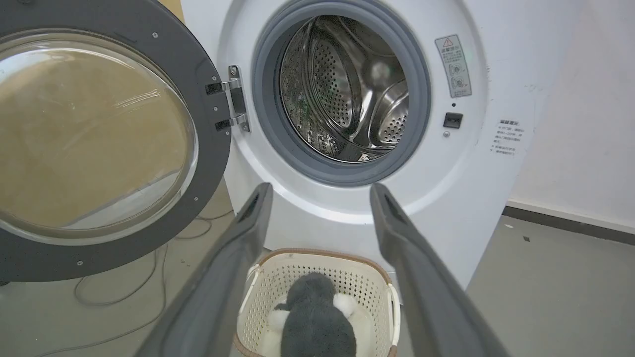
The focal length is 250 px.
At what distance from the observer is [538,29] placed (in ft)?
0.82

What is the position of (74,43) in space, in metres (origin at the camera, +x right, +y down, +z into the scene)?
(-0.307, -0.170, 0.290)

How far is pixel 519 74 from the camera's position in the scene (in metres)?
0.28

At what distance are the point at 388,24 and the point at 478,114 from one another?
174mm

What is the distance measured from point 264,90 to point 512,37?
39.9 cm

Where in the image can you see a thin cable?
(124, 298)

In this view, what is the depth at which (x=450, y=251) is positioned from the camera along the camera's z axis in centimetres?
43.9

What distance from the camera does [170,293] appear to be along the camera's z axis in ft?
2.18

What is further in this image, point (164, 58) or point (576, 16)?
point (164, 58)

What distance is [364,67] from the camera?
0.73 metres

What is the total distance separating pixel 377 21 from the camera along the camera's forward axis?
33.0 centimetres

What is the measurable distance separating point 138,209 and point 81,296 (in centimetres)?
55.2

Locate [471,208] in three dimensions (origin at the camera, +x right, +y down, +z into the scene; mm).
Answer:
(247, 50, 382)

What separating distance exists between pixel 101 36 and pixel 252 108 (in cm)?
26.3

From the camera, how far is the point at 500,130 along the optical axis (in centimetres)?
31.2

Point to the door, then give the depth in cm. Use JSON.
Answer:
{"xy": [214, 163], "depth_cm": 50.9}

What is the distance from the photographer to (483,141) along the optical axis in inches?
12.89

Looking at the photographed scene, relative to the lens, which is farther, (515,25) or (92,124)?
(92,124)

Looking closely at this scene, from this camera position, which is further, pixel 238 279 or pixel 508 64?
pixel 508 64
